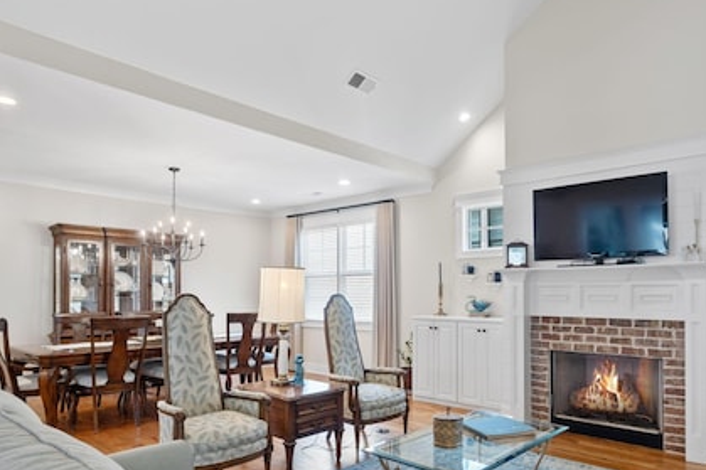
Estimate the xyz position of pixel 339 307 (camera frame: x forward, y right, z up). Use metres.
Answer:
(4.36, -0.11, -0.63)

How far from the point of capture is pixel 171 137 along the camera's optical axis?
4799mm

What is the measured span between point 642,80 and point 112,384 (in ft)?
16.9

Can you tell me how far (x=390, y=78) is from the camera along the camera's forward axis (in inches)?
191

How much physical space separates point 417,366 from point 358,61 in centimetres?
321

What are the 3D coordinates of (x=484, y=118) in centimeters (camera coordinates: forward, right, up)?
(596, 151, 131)

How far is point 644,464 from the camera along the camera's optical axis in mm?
3474

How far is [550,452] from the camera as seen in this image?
3759 millimetres

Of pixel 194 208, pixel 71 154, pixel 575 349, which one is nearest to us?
pixel 575 349

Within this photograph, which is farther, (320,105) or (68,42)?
(320,105)

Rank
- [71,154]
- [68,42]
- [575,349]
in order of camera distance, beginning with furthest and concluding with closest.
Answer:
[71,154], [575,349], [68,42]

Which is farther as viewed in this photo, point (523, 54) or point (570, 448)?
point (523, 54)

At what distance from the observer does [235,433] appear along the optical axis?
2.92 m

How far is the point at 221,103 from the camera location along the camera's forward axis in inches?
175

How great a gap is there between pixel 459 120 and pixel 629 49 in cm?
188

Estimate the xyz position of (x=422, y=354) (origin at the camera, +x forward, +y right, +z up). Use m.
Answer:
(5.61, 0.78, -1.34)

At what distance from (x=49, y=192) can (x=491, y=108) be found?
5279mm

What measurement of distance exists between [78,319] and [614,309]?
18.6 ft

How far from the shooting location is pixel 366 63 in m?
4.61

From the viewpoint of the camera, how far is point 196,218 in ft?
25.6

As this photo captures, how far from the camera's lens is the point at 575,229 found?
170 inches

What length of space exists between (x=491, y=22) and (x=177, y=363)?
387 cm

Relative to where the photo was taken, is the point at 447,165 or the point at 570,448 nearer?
the point at 570,448
